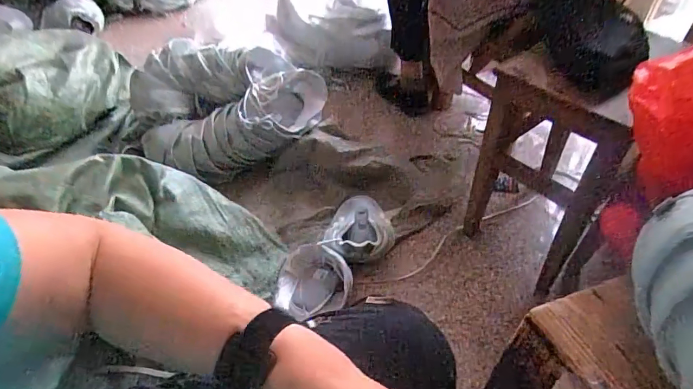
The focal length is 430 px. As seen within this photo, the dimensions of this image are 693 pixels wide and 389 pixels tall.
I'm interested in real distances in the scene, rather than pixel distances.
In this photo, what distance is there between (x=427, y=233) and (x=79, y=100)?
943 mm

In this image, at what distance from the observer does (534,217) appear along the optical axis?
3.347 feet

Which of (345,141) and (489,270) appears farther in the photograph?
(345,141)

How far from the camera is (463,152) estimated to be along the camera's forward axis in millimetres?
1240

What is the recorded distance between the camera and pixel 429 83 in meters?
1.349

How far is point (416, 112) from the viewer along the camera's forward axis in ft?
4.566

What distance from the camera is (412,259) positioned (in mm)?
979

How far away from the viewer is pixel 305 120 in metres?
1.168

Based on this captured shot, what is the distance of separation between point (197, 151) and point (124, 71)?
0.429m

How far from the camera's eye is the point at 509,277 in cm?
92.3

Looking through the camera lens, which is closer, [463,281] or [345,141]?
[463,281]

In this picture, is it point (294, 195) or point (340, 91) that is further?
point (340, 91)

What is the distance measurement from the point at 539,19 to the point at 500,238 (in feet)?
1.674

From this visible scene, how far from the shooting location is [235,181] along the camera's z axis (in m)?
1.167

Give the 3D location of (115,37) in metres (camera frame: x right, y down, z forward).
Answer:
(-0.955, -0.652, 1.794)

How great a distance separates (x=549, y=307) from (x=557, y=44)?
0.922 metres

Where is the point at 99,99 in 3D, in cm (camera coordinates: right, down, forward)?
(-68.8, -26.4, 120.8)

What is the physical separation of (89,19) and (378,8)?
3.860ft

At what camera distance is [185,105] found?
111.5cm

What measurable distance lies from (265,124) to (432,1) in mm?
514

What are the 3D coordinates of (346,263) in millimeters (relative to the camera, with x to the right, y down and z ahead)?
(-1, 144, 905)

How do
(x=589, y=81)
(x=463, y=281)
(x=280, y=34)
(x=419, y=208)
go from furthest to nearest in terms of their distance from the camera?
(x=280, y=34)
(x=589, y=81)
(x=419, y=208)
(x=463, y=281)

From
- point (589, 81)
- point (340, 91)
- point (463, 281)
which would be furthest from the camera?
point (340, 91)
